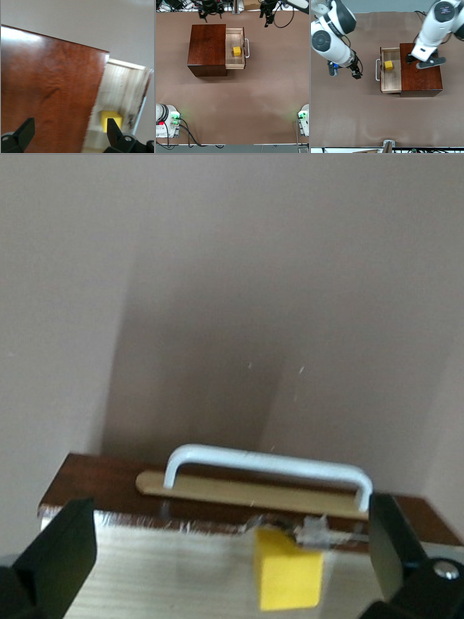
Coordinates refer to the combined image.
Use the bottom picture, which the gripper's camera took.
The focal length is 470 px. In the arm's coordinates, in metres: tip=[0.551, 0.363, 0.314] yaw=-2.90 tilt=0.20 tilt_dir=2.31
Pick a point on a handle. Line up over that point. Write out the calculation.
Handle: at (267, 467)
Going straight down, the gripper lands at: (220, 306)
Error right in the picture ≈ 0.031 m
Error up in the picture ≈ -0.093 m
Picture right, in the arm's axes = (cos(yaw), sin(yaw)) = (cos(-2.90), sin(-2.90)) = (-0.971, -0.239)
Picture up, in the arm's axes = (-sin(yaw), cos(yaw)) = (0.239, -0.971)
Move = error right × picture right + error up × picture up = 0.031 × (-0.971, -0.239) + (-0.093) × (0.239, -0.971) = (-0.052, 0.083) m
Target = tip + move = (0.551, 0.363) + (-0.052, 0.083) = (0.499, 0.446) m
Distance to move = √((-0.052)² + 0.083²) = 0.098 m
Lined up before the move (within 0.02 m)? 0.098 ≥ 0.02, so no
